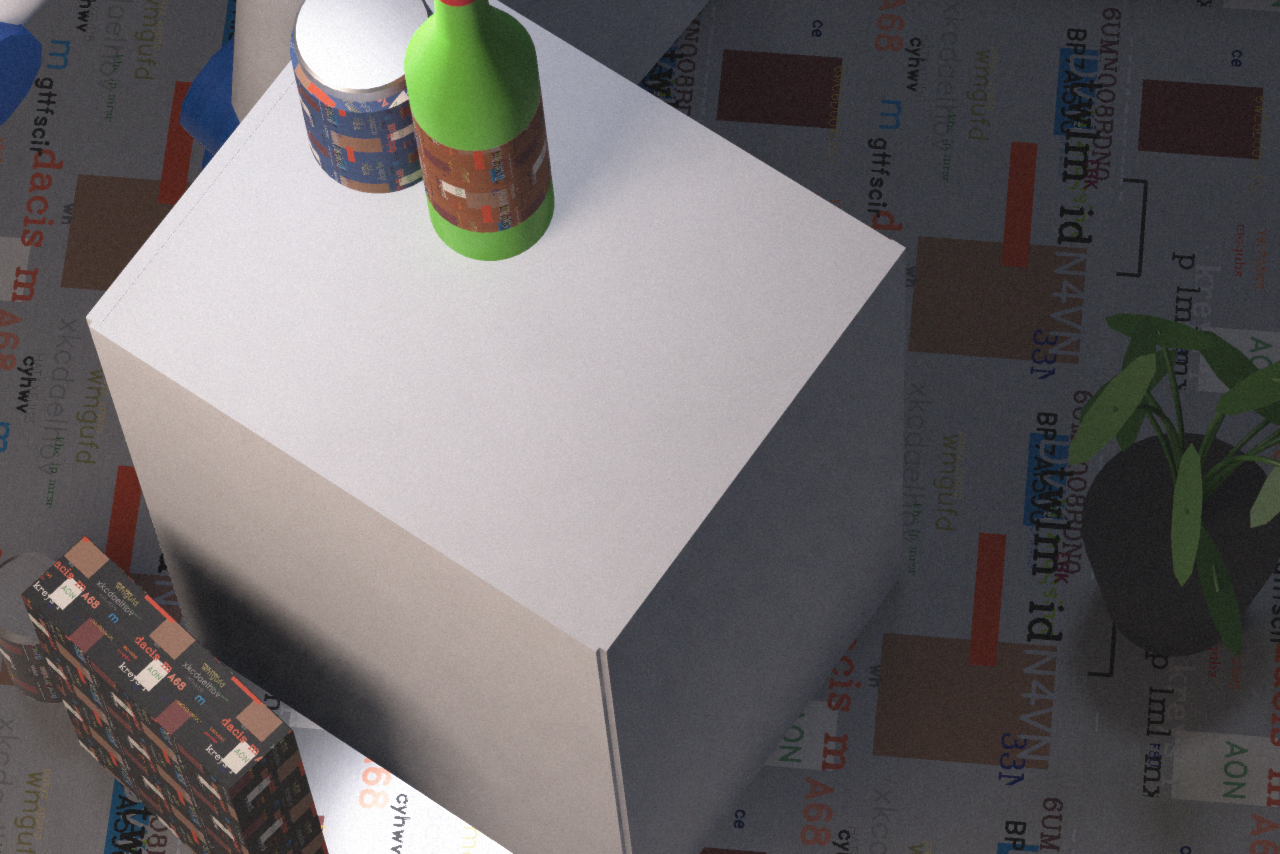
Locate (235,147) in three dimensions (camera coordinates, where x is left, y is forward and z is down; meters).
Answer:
(0.245, 3.276, -0.169)

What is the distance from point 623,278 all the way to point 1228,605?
1.594ft

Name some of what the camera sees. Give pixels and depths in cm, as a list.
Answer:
- jar (358, 89): 313.7 cm

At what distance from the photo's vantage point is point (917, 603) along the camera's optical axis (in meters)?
3.71

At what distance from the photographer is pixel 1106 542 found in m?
3.59

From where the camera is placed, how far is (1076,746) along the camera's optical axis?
3665 mm

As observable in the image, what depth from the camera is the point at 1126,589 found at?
357.8 centimetres

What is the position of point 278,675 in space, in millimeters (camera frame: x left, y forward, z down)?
(243, 3646, 167)

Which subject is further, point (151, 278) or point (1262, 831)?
point (1262, 831)

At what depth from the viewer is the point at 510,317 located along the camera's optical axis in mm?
3225

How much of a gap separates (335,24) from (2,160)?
77.0 centimetres

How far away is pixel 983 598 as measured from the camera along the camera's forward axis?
3710mm

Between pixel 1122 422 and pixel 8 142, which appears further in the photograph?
pixel 8 142

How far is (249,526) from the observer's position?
3381 mm

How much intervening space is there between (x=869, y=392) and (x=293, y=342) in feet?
1.22

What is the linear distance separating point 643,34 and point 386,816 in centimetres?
58.8

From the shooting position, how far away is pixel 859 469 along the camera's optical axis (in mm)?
3440

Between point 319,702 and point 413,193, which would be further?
point 319,702
